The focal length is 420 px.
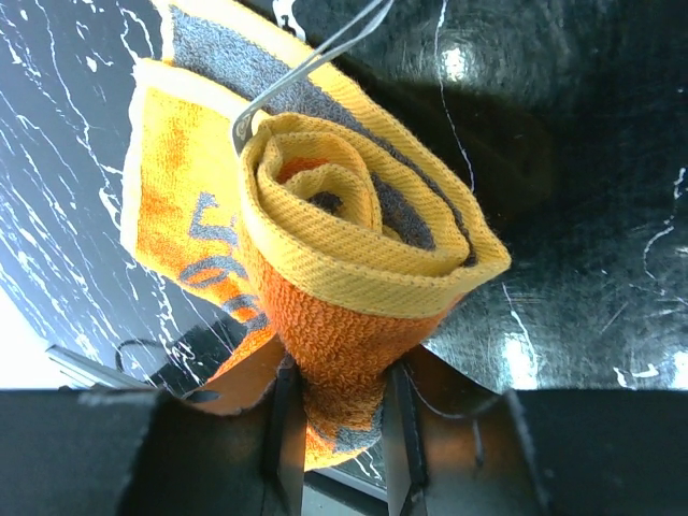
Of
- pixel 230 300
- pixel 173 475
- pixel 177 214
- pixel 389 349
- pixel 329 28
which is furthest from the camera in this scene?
pixel 230 300

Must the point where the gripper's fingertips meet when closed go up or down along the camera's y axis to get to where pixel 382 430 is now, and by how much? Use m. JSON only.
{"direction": "down", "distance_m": 0.027}

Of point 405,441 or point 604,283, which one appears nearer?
point 405,441

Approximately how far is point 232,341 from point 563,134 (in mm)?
216

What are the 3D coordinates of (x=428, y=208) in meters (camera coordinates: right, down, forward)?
(0.020, -0.014, 0.105)

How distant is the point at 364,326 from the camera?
3.36 inches

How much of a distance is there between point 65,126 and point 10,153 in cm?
11.5

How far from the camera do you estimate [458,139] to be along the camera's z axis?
11.0cm

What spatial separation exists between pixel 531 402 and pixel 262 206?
0.066m

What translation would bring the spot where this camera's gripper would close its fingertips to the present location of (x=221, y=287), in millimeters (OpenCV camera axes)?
(-58, -7, 52)

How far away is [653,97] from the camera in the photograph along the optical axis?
0.083 meters

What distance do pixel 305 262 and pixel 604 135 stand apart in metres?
0.071

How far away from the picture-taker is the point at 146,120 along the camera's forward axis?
0.159m

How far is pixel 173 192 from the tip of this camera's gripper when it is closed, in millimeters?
91

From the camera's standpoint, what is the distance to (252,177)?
9.1 cm

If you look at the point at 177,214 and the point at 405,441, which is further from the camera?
the point at 177,214

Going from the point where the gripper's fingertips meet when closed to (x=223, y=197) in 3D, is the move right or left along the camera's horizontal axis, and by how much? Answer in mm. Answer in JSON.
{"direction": "left", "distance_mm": 49}

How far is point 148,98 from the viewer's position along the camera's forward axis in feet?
0.506

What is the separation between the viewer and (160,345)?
1.125 ft

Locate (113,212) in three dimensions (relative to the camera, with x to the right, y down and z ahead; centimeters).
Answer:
(-14.5, -3.1, 25.8)

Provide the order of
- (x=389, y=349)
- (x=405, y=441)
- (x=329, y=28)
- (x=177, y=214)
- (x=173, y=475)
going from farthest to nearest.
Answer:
1. (x=177, y=214)
2. (x=329, y=28)
3. (x=389, y=349)
4. (x=405, y=441)
5. (x=173, y=475)

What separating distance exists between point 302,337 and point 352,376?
17 mm

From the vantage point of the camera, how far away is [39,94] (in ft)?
0.761

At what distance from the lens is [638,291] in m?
0.104

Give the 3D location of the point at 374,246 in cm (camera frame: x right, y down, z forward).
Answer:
(0.5, -0.3, 8.1)

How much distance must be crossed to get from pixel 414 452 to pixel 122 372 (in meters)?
0.501

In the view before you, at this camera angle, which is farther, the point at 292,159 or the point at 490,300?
the point at 490,300
